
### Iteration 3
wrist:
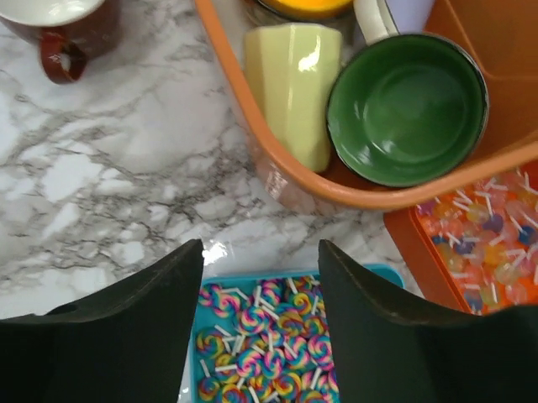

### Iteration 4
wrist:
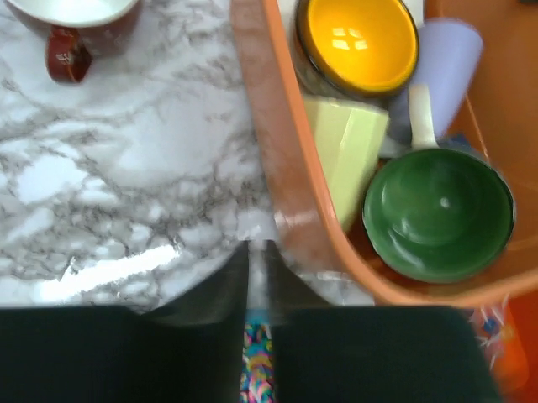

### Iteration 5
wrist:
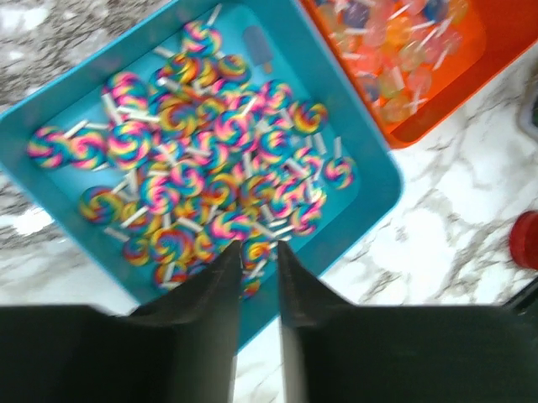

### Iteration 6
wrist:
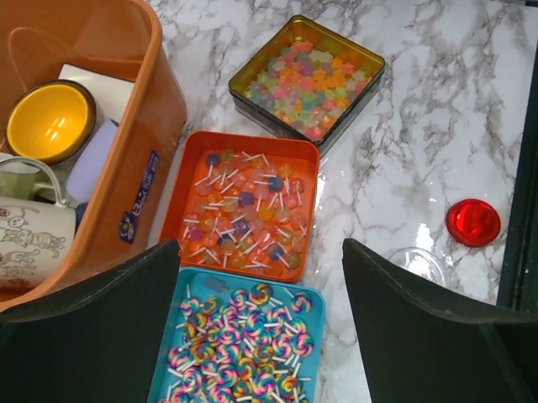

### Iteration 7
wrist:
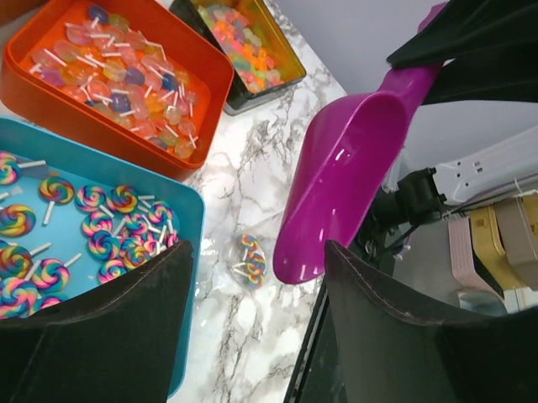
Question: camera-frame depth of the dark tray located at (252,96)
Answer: ~17.5 inches

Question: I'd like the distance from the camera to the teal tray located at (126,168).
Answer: ~11.3 inches

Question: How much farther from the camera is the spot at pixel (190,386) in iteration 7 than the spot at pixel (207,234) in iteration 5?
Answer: 3.3 inches

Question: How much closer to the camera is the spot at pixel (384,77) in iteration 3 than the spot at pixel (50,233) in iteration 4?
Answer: 2.0 inches

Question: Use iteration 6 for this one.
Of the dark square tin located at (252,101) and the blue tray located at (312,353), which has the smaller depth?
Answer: The blue tray

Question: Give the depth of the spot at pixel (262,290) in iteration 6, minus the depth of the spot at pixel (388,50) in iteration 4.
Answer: 4.0 inches

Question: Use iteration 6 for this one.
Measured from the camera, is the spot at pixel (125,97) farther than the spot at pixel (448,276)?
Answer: Yes

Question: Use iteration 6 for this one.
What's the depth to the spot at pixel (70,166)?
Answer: ~16.8 inches

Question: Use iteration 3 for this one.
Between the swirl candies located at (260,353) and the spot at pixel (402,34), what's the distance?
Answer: ~10.7 inches

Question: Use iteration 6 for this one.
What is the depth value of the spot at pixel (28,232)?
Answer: ~14.0 inches

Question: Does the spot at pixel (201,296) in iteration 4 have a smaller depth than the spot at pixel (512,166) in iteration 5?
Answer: Yes

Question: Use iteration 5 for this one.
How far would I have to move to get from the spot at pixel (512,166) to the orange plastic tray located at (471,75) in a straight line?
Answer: ~4.7 inches

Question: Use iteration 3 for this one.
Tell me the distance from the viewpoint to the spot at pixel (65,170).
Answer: ~12.6 inches

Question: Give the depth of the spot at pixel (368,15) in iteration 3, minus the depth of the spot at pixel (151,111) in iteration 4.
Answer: -3.8 inches

